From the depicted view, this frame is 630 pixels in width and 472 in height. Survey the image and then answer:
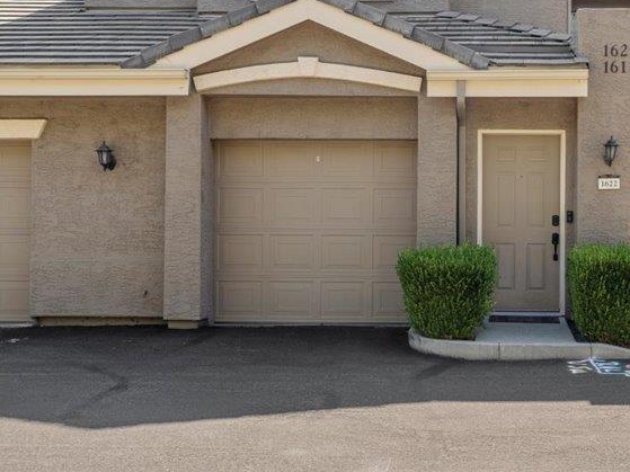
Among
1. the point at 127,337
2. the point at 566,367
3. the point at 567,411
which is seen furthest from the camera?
the point at 127,337

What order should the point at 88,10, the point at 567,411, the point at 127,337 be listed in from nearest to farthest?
1. the point at 567,411
2. the point at 127,337
3. the point at 88,10

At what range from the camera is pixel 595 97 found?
11.4 metres

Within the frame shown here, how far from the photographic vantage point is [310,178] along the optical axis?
1270 cm

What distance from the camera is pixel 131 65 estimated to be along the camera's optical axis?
39.2 ft

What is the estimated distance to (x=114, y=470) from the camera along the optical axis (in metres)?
7.06

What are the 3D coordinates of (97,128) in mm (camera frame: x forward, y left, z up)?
(12848, 2776, 1394)

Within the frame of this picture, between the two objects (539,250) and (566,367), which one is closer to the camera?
(566,367)

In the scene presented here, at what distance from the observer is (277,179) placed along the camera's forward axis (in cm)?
1277

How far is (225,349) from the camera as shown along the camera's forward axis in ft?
36.6

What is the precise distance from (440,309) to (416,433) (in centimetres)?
302

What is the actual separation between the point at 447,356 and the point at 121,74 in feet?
17.3

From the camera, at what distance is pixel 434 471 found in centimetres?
677

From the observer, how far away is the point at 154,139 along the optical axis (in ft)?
41.8

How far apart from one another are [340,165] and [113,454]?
6.06 metres

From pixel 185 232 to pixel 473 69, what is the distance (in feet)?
13.3

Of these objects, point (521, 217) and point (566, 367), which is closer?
point (566, 367)

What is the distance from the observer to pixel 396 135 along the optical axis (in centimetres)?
1224

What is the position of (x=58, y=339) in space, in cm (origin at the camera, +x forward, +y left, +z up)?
(1205, 302, -122)

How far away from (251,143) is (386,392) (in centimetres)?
483

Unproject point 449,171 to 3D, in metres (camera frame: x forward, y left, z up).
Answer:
(11.70, -1.64, 0.79)

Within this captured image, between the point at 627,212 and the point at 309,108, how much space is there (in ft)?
13.8

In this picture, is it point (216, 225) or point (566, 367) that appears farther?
point (216, 225)
